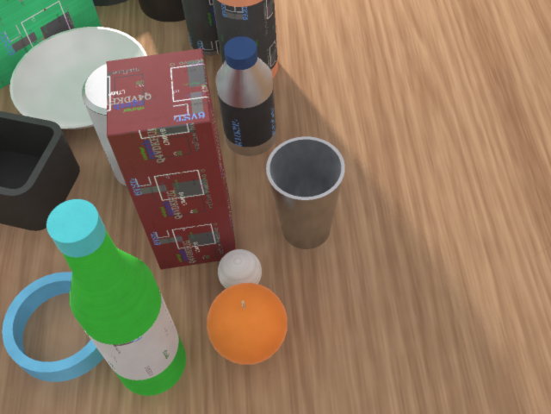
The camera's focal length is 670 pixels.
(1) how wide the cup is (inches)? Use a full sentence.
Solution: The cup is roughly 2.3in across.
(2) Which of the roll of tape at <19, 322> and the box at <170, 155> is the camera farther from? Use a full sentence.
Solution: Out of the roll of tape at <19, 322> and the box at <170, 155>, the one further from the camera is the roll of tape.
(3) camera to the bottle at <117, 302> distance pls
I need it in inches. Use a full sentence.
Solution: Measured from the camera, the bottle at <117, 302> is 17.2in away.
